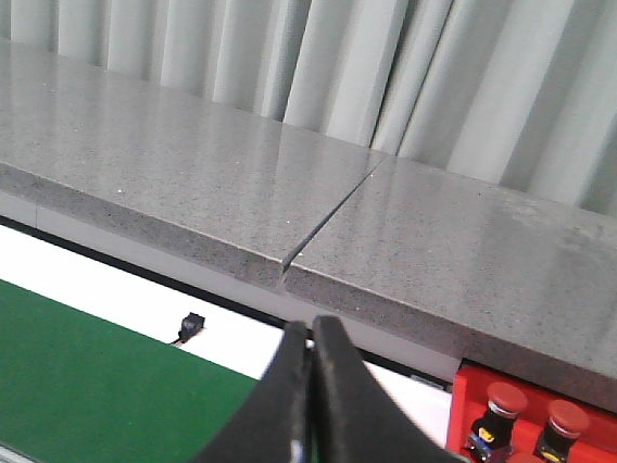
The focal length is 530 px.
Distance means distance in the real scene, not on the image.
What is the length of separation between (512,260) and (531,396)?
0.796ft

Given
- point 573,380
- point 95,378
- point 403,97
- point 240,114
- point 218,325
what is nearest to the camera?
point 95,378

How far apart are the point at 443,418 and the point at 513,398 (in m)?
0.097

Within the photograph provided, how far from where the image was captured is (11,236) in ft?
2.397

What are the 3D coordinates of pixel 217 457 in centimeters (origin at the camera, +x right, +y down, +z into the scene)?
(-1.1, 2.8, 6.8)

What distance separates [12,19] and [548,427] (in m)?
1.478

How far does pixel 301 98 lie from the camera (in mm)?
1223

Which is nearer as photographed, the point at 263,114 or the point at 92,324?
the point at 92,324

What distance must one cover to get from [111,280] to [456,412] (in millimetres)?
442

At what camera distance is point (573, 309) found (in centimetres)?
67.3

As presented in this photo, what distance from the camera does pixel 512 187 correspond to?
1.163 metres

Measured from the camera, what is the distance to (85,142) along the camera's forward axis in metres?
0.842

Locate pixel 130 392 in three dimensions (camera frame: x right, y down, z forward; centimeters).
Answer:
(-14.1, 12.8, 43.3)

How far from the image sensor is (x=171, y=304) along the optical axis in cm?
67.3

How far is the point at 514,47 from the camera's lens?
107.6 cm

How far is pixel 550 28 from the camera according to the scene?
3.426ft

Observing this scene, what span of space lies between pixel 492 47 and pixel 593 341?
2.289 ft

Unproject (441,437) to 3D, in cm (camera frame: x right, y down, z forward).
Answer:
(13.6, 21.0, 55.9)

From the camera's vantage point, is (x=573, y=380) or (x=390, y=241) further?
(x=390, y=241)

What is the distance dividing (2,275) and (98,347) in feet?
0.853

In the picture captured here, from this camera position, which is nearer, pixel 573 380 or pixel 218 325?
pixel 573 380

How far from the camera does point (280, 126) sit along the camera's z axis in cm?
120.7

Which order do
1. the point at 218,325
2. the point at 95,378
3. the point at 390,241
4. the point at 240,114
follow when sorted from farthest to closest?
the point at 240,114 → the point at 390,241 → the point at 218,325 → the point at 95,378
